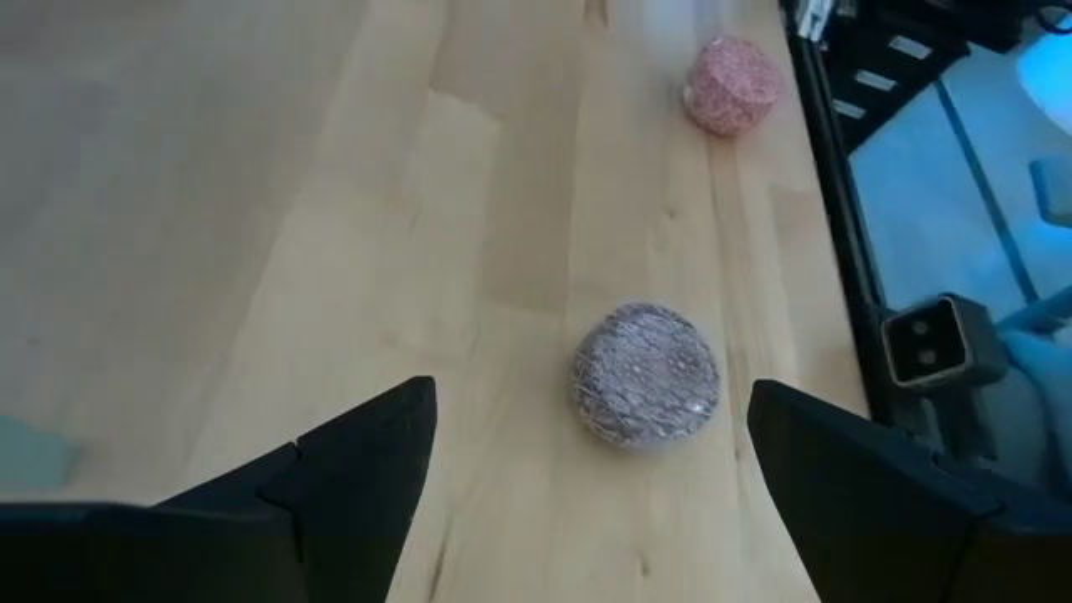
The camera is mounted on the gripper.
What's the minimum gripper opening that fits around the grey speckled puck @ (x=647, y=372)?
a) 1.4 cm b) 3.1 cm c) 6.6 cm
c
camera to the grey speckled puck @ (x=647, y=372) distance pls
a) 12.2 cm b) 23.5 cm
b
